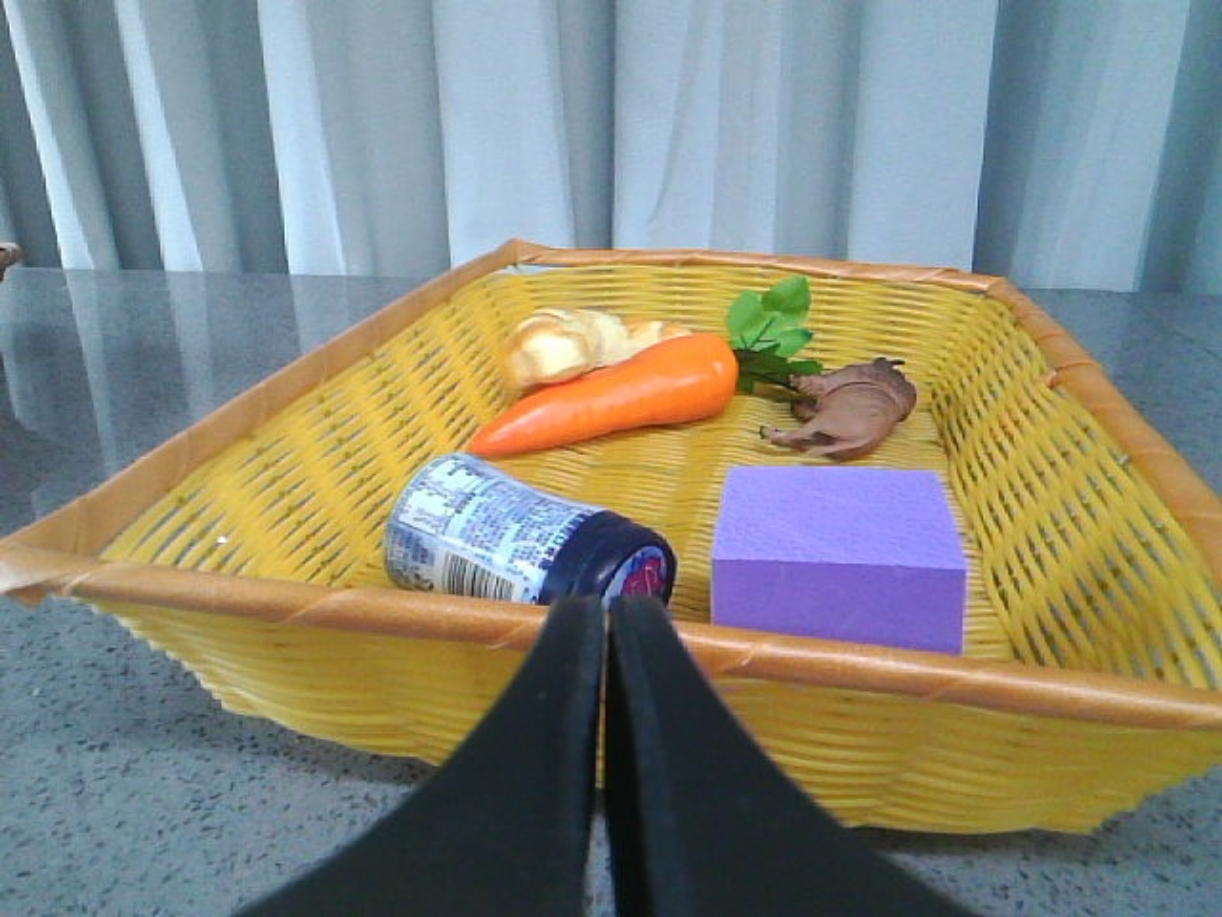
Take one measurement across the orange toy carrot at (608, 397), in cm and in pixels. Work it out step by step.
True size ~ 12.8 cm
Edge pixels: (479, 430), (735, 366)
Size in the image = sqrt((735 - 479)**2 + (430 - 366)**2) = 264 px
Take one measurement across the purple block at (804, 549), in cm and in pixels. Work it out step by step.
True size ~ 5.8 cm
Edge pixels: (715, 542), (964, 564)
Size in the image = sqrt((964 - 715)**2 + (564 - 542)**2) = 250 px
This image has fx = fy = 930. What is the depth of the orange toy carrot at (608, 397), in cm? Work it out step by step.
Distance = focal length * true size / size in the image = 930 * 12.8 / 264 = 45.1 cm
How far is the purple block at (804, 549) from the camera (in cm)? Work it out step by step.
Distance = focal length * true size / size in the image = 930 * 5.8 / 250 = 21.6 cm
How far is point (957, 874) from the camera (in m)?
0.230
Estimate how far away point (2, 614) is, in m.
0.330
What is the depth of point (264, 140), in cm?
75.2
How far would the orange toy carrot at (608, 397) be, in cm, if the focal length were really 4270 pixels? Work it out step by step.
Distance = focal length * true size / size in the image = 4270 * 12.8 / 264 = 207.0 cm
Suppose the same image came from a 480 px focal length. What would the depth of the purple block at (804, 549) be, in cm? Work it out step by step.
Distance = focal length * true size / size in the image = 480 * 5.8 / 250 = 11.1 cm
